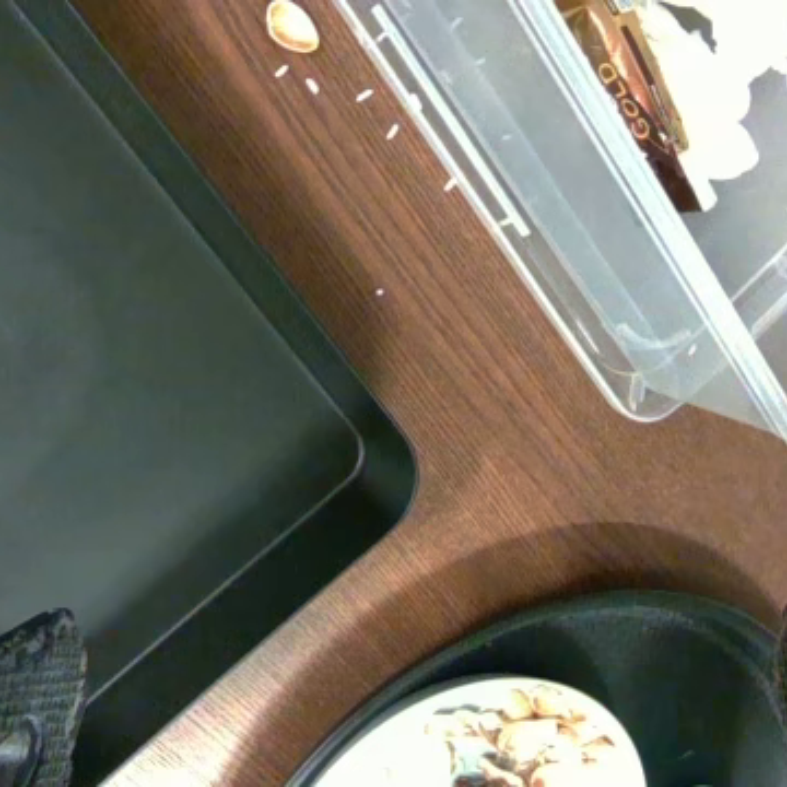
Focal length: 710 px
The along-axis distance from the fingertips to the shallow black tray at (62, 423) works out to 0.15 meters.
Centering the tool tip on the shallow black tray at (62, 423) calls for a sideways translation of 0.13 meters to the left.
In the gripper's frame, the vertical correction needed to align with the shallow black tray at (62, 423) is 0.05 meters down.
